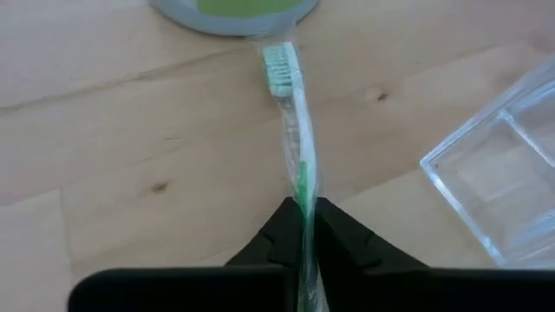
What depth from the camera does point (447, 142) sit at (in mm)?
118

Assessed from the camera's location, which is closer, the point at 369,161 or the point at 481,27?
the point at 369,161

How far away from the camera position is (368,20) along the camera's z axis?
0.467 ft

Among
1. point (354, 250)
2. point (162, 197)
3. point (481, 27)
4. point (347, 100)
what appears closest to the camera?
point (354, 250)

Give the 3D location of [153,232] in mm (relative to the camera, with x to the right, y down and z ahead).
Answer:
(-44, 26, 98)

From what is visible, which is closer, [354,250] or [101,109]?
[354,250]

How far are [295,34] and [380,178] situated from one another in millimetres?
80

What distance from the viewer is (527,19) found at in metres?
0.148

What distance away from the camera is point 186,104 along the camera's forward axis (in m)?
0.117

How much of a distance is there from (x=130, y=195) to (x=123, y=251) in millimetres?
20

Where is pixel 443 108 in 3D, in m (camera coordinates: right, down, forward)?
(0.073, -0.022, 0.124)

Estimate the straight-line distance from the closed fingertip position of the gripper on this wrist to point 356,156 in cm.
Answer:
2.9

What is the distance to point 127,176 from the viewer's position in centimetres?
10.4

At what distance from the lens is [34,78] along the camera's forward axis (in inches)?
4.60

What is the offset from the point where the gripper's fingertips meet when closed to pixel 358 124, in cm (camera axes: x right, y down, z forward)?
(2.3, -3.4, 0.9)

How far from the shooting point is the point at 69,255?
93 mm

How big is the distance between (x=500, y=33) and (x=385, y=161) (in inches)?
4.02

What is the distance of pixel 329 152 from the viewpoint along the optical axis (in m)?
0.113

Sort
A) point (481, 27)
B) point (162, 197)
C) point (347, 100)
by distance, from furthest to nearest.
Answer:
1. point (481, 27)
2. point (347, 100)
3. point (162, 197)

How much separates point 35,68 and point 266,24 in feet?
0.338

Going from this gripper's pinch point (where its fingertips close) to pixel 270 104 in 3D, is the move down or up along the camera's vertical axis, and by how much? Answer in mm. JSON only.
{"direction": "up", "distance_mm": 42}

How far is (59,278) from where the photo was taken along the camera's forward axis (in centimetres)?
9.1

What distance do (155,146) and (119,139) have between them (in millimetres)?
15

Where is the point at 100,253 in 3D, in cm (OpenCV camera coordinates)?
(-6.1, 3.2, 9.4)

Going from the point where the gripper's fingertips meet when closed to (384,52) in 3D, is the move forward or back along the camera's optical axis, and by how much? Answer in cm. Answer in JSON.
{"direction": "forward", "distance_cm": 2.6}

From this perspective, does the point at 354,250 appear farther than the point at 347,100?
No

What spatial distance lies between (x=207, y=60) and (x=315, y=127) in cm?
5.7
